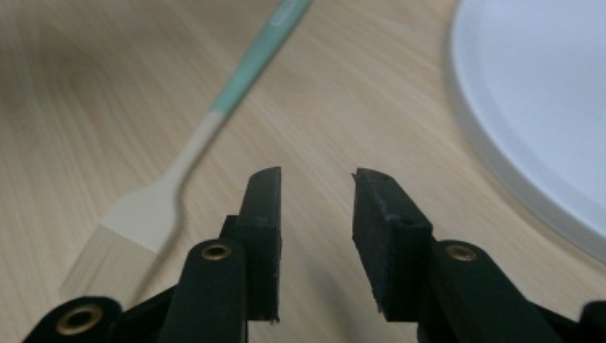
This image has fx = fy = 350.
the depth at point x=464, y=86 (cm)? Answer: 15.9 centimeters
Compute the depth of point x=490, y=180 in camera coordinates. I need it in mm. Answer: 149 millimeters
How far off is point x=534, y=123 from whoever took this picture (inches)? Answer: 5.9 inches
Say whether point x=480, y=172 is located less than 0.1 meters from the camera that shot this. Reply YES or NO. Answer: NO
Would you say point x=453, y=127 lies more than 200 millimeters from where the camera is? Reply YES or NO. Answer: NO
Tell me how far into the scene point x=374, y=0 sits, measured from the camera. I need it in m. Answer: 0.206 meters
